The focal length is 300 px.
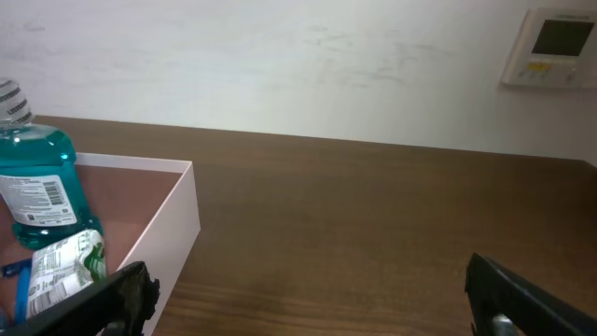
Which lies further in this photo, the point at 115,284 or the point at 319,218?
the point at 319,218

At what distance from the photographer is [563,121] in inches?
22.86

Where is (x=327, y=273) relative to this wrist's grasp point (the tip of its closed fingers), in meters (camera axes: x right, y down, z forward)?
(0.034, 0.077, 0.221)

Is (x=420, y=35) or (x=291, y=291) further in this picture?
(x=420, y=35)

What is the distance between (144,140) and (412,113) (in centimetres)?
51.9

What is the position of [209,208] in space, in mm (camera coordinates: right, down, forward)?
(-114, 55, 398)

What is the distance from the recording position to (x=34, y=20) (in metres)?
0.553

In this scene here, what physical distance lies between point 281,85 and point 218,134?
0.159 metres

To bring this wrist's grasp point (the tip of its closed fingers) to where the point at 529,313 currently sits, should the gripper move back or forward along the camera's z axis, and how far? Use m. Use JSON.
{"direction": "back", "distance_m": 0.031}

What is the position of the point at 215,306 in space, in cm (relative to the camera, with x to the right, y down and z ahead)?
(-7.3, 12.6, 27.2)

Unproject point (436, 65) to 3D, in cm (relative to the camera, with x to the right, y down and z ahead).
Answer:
(25.7, -18.5, 55.1)

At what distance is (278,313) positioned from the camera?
27.1 centimetres

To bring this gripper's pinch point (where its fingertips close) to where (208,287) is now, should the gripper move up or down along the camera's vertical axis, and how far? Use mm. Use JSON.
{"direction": "down", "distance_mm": 80}

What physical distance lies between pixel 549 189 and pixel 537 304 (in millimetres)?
579

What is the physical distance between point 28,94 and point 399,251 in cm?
77.1

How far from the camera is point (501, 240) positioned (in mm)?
381

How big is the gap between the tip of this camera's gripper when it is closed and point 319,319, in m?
0.202

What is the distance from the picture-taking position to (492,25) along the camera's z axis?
513 mm

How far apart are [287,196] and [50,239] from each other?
27.1cm

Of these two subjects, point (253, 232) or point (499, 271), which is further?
point (253, 232)

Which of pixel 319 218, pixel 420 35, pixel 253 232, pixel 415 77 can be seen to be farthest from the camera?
pixel 415 77

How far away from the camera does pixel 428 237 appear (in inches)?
14.83

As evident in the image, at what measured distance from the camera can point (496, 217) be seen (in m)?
0.424

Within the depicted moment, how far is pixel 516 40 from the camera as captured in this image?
1.701 ft

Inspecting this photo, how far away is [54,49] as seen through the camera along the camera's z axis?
1.891 ft

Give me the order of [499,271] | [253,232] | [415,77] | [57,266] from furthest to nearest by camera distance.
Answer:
[415,77] → [253,232] → [57,266] → [499,271]

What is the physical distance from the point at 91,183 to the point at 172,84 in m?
0.321
